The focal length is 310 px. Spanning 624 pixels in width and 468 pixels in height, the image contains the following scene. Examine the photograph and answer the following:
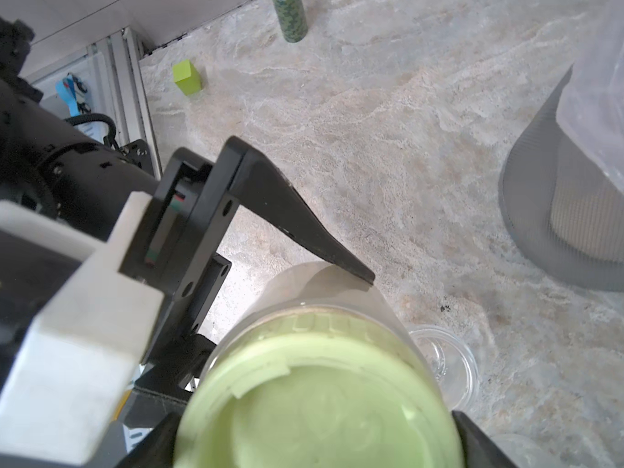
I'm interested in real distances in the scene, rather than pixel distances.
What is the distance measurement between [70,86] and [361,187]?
0.512 m

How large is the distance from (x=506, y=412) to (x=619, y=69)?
0.326 m

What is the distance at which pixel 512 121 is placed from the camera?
0.406m

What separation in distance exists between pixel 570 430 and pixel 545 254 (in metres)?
0.179

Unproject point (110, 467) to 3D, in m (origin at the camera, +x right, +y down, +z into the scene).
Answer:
(-0.280, 0.302, 0.403)

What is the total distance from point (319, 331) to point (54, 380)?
0.058 m

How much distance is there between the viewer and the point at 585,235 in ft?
1.041

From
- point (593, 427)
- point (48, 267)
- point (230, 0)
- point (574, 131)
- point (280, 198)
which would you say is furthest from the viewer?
point (230, 0)

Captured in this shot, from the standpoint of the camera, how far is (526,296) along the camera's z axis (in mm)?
360

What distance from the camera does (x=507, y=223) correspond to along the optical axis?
0.373 metres

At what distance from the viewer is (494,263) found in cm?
37.4

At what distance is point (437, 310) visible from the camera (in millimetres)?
375

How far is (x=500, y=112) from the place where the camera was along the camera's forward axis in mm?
412

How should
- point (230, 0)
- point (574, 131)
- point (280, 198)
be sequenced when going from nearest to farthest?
point (280, 198), point (574, 131), point (230, 0)

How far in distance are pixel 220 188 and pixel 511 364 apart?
1.251 ft

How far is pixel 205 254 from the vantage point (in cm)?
14.1

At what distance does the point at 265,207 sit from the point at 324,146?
334 mm

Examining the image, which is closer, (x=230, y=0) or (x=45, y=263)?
(x=45, y=263)

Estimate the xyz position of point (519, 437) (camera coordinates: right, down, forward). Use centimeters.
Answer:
(23.1, 21.1, 33.1)

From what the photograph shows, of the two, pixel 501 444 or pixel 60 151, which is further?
pixel 501 444

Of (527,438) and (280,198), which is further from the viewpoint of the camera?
(527,438)

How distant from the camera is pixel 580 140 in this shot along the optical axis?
182mm

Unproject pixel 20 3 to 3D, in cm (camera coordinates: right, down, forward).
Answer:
(-45.4, -33.5, 49.0)
